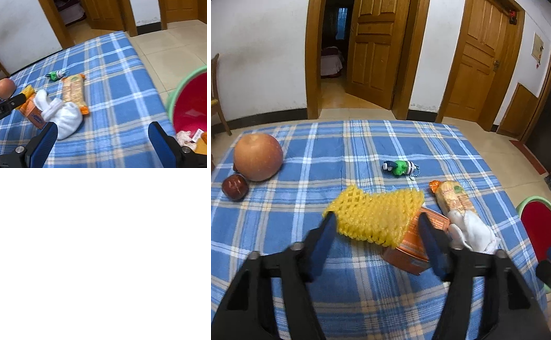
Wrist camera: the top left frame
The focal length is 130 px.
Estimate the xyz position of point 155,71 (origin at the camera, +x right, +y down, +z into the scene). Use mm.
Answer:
(443, -110, 1029)

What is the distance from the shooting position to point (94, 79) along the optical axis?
0.866 feet

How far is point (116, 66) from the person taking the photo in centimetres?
27.2

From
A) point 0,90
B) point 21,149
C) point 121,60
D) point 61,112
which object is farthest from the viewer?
point 0,90

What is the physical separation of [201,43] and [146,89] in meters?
1.470

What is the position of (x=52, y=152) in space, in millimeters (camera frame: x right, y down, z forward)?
(-81, 109, 173)

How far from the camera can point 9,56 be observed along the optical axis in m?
1.520

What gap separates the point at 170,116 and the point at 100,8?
1.960 metres

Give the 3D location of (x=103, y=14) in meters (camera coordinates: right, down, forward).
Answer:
(0.005, -1.073, 1.805)

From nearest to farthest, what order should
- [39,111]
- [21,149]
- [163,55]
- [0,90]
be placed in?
[21,149] → [39,111] → [0,90] → [163,55]

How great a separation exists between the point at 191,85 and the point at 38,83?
38.1 cm

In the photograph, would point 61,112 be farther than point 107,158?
Yes

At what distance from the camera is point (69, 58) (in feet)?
1.224

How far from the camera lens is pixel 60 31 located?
144.7 centimetres

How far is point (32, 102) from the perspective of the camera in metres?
0.206

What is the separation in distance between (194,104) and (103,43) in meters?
0.304

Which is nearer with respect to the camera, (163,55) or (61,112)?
(61,112)

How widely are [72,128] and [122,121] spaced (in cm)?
7.3

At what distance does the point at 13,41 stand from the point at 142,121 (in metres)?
1.897

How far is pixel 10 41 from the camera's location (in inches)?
54.37

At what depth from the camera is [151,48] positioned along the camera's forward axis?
4.192ft

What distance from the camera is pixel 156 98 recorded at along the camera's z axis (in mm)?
188

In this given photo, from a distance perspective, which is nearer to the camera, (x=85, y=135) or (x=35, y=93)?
(x=85, y=135)
